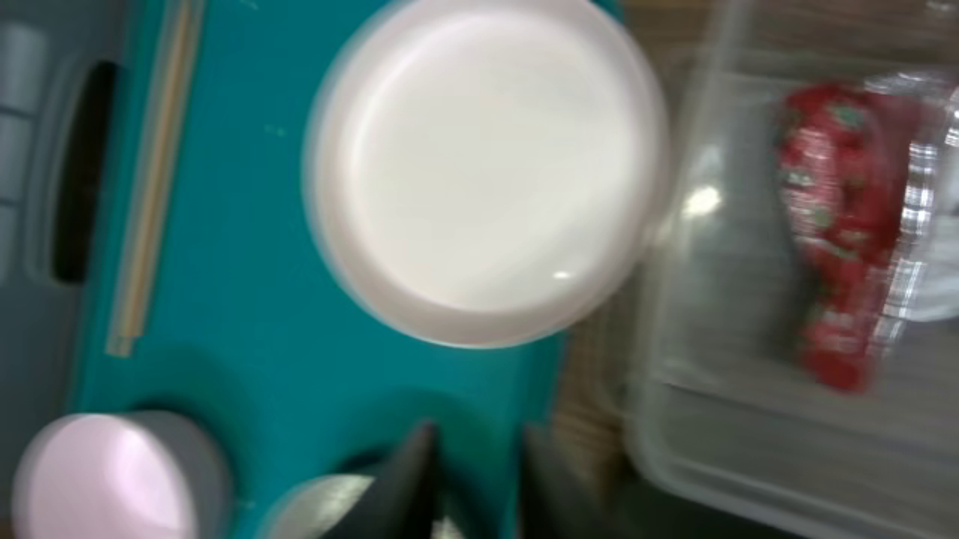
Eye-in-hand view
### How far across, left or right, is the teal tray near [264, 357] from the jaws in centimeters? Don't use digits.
Left by thirteen centimetres.

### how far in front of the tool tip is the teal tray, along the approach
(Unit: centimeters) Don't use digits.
Eighteen centimetres.

